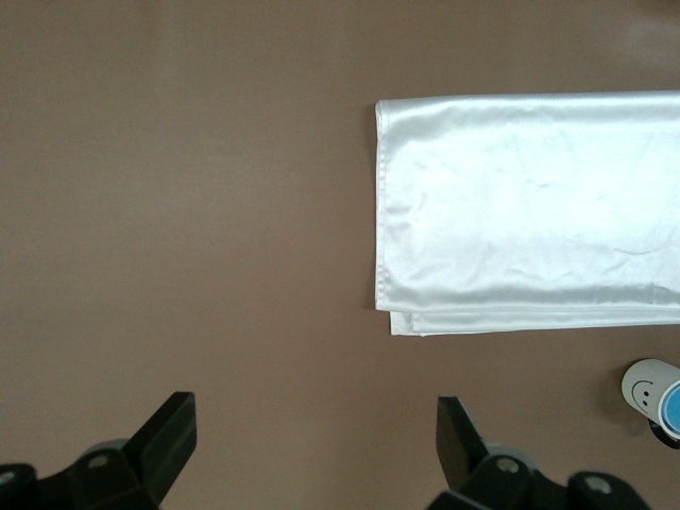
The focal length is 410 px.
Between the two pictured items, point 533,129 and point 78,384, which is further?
point 78,384

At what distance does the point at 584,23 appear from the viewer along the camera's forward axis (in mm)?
599

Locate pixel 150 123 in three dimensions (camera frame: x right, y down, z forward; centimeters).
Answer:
(-28.7, -20.2, 60.7)

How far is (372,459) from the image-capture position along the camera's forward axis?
26.48 inches

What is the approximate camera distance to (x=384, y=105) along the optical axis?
58.6cm

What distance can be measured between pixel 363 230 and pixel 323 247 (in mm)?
67

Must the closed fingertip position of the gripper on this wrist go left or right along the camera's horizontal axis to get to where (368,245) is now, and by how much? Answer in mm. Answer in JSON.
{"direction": "right", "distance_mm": 48}

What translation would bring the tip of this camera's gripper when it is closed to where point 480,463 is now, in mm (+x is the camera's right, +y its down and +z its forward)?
(47, -7, -55)

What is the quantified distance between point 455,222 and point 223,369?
0.428 meters

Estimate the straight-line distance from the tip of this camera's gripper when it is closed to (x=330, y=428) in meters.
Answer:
0.545

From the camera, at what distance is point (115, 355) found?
64.8 cm

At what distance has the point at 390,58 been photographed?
0.601 meters

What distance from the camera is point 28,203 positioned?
2.030 ft

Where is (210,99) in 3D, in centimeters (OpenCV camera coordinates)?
(-19.5, -23.6, 60.5)

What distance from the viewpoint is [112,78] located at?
599 mm

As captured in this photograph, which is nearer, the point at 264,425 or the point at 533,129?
the point at 533,129

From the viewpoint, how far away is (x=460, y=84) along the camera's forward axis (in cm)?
60.6

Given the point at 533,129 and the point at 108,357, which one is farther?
the point at 108,357

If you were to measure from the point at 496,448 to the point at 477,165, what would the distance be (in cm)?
55.9

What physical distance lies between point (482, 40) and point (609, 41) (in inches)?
7.37

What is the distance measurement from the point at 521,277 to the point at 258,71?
50.2 centimetres

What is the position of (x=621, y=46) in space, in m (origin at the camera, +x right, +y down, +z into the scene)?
(0.410, -0.315, 0.602)

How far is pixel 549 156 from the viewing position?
0.615m

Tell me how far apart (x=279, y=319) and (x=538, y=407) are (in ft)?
1.448

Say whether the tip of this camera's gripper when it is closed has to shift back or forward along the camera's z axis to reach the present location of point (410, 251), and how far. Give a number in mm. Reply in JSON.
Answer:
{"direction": "forward", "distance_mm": 463}
